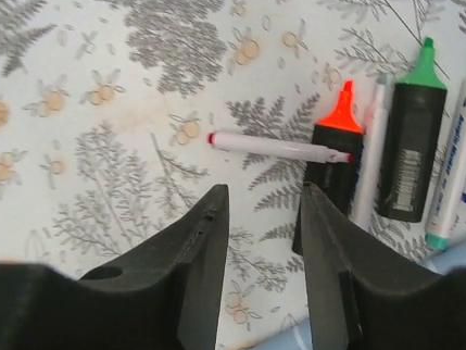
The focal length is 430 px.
the green highlighter at pixel (416, 112) long side:
10 centimeters
camera range to the orange highlighter at pixel (337, 132):
23 centimeters
d(the orange highlighter at pixel (337, 132), the green highlighter at pixel (416, 112)):
4 centimeters
